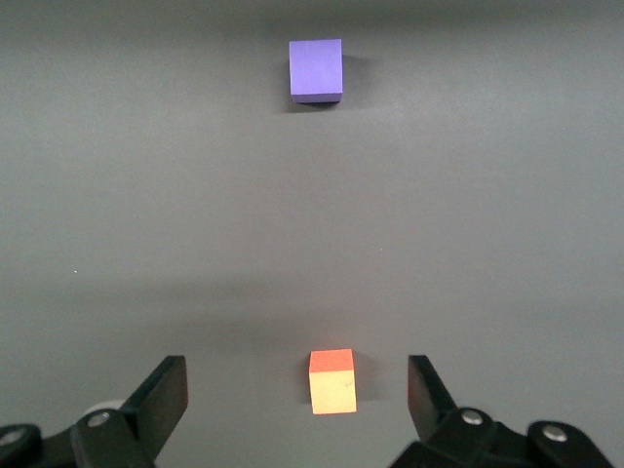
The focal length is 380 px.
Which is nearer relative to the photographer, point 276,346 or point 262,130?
point 262,130

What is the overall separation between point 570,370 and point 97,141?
2.475ft

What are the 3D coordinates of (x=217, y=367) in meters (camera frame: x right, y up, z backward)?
(-0.147, -0.200, -0.570)

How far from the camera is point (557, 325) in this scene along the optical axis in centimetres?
53.8

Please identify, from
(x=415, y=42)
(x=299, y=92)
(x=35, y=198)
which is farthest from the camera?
(x=35, y=198)

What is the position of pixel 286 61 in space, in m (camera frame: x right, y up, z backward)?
(-0.037, 0.226, -0.490)

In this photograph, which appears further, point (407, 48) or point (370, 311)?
point (370, 311)

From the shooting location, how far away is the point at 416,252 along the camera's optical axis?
0.53 meters

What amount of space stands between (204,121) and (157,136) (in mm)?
69

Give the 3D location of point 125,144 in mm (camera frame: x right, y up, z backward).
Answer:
(-261, 125, -517)

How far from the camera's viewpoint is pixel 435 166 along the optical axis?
0.51m

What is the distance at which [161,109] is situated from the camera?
1.662ft

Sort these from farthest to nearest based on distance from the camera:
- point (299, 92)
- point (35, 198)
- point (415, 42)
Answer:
point (35, 198), point (415, 42), point (299, 92)

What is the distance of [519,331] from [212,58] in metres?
0.57

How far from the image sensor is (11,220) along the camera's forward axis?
542 mm

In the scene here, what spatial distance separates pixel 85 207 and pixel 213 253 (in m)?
0.19

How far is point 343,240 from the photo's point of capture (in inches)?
20.81

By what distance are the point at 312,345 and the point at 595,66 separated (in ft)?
1.74

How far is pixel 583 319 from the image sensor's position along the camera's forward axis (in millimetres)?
535

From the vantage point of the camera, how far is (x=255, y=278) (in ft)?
1.78

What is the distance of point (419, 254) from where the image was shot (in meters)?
0.53

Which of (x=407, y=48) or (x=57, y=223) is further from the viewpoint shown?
(x=57, y=223)
